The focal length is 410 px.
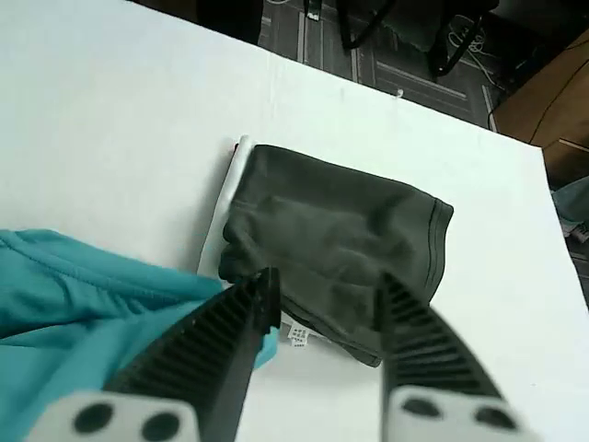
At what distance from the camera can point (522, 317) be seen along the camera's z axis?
409 mm

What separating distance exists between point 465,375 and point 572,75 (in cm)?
183.3

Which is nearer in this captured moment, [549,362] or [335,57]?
[549,362]

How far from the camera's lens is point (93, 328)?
0.820 ft

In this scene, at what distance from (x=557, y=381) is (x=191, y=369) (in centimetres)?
41.5

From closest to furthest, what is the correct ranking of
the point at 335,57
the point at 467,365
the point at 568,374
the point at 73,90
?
the point at 467,365 < the point at 73,90 < the point at 568,374 < the point at 335,57

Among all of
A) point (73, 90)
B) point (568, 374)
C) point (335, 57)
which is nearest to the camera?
point (73, 90)

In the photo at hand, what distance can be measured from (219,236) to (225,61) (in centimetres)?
20.9

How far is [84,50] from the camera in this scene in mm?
364

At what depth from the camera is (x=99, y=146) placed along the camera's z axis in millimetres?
330

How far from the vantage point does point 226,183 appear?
0.325 m

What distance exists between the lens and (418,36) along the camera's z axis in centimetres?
183.8

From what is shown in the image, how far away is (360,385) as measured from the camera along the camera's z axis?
0.320 metres

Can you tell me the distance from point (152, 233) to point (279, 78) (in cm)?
21.8

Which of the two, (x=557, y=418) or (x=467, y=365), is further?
(x=557, y=418)

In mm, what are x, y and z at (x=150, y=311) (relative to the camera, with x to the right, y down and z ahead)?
(-97, 57, 264)

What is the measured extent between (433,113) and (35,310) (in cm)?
44.6

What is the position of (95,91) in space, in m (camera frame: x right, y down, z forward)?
(-0.175, -0.109, 0.350)

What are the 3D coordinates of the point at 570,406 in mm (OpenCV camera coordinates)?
(245, 170, 380)

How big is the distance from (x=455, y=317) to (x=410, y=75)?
1.541 m

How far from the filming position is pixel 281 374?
303 mm

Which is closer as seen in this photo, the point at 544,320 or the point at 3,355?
the point at 3,355

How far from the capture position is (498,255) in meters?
0.435
